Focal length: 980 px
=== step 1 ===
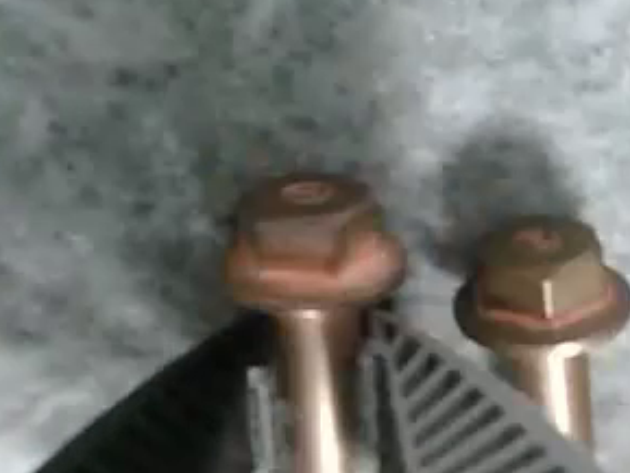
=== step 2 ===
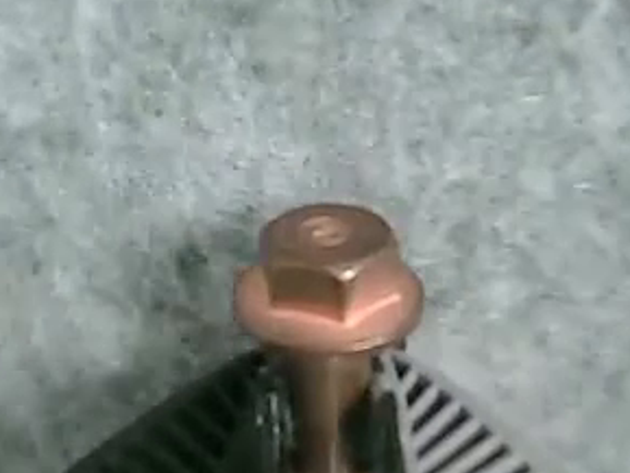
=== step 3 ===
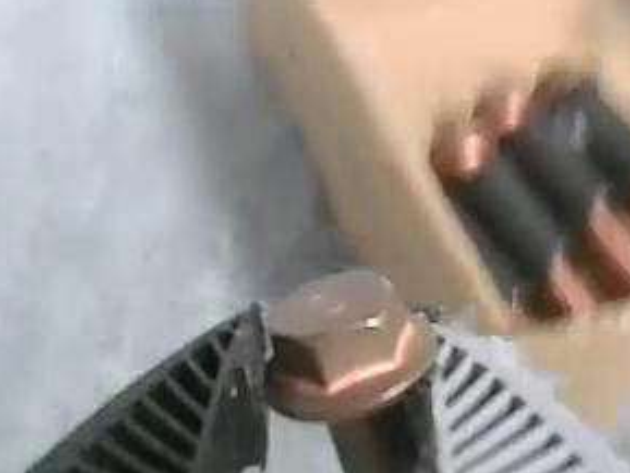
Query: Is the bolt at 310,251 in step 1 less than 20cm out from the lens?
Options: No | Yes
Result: Yes
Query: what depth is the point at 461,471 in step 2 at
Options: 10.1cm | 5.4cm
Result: 10.1cm
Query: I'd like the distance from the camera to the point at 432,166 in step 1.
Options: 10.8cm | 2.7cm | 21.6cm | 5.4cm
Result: 10.8cm
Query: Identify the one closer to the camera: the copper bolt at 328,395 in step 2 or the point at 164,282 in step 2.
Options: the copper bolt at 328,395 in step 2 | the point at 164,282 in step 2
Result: the copper bolt at 328,395 in step 2
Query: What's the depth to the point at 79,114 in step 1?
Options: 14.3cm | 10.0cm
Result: 10.0cm
